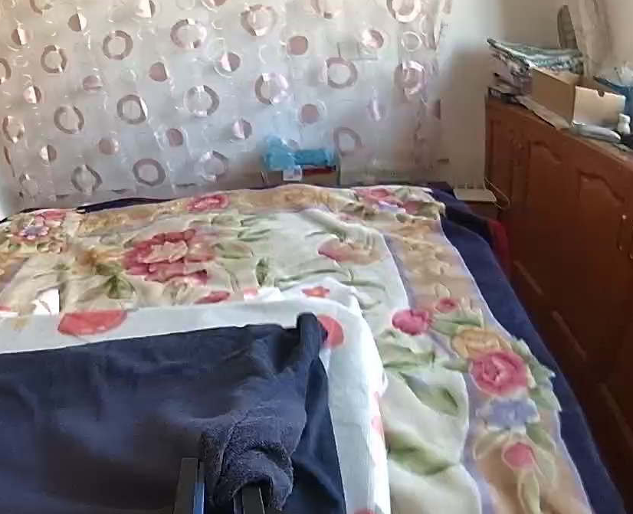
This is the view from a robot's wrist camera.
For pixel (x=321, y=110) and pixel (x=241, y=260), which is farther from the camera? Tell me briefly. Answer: My answer is pixel (x=321, y=110).
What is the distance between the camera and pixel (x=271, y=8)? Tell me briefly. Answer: The camera is 5.8 ft from pixel (x=271, y=8).
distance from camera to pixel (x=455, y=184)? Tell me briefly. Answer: Around 6.9 ft.
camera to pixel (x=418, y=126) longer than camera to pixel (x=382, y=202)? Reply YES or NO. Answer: YES
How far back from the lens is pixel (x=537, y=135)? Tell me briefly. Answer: Maybe 5.1 ft.
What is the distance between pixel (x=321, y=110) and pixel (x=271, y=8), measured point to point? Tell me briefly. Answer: 1.6 ft or so.
